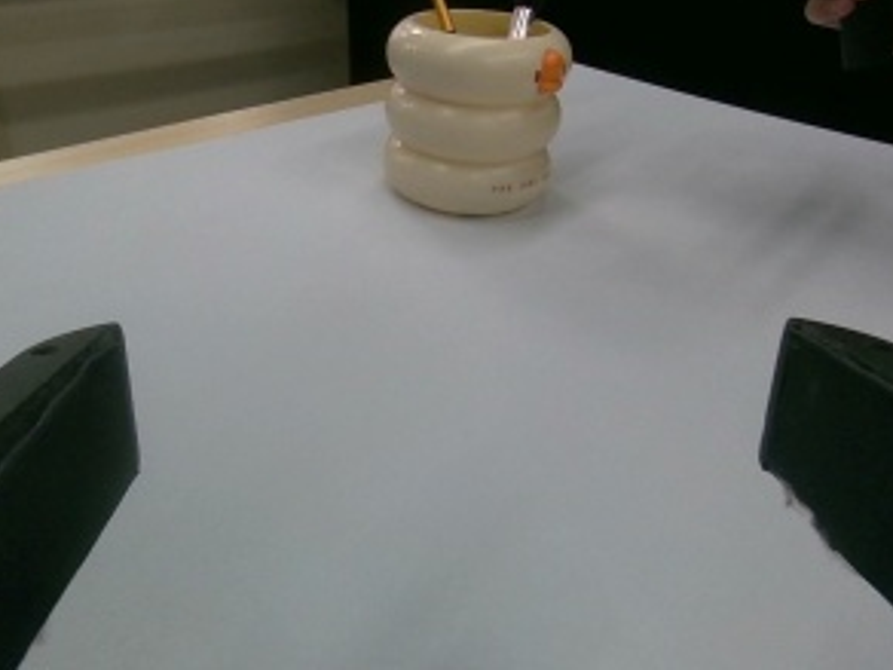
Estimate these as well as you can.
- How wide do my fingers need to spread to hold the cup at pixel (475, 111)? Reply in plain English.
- The breadth of the cup at pixel (475, 111) is about 9.5 centimetres.
